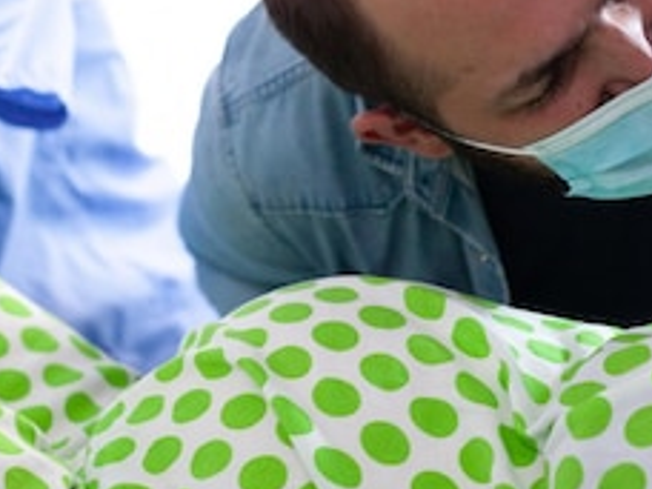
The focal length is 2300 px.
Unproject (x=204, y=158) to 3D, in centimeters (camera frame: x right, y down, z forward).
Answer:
(-9, -7, 177)

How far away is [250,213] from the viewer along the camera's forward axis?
5.67ft

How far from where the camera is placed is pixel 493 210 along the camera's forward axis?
64.8 inches

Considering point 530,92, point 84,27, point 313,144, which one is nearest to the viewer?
point 530,92

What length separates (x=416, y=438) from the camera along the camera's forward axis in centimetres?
113

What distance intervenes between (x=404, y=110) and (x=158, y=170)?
58cm

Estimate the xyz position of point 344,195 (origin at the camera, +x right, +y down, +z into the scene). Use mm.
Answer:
(14, -36, 1688)

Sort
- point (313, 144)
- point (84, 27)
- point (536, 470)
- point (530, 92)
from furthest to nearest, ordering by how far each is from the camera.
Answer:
1. point (84, 27)
2. point (313, 144)
3. point (530, 92)
4. point (536, 470)

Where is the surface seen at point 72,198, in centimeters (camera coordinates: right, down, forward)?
(-21, -4, 194)

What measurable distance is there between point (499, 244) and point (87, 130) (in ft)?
1.54

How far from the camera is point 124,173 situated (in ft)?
6.58

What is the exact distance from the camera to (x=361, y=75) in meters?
1.49

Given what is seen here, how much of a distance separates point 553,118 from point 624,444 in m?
0.37

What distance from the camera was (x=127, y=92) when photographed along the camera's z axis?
203cm

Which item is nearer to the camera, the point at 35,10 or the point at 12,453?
the point at 12,453

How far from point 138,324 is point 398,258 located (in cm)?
26

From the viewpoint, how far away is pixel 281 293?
127cm

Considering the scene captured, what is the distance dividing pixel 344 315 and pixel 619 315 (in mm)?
472

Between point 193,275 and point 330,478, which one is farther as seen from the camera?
point 193,275

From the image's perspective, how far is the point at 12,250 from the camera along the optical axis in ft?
6.13

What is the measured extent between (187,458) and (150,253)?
2.65 feet

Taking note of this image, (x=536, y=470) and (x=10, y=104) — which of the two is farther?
(x=10, y=104)

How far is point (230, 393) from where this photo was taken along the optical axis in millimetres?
1202
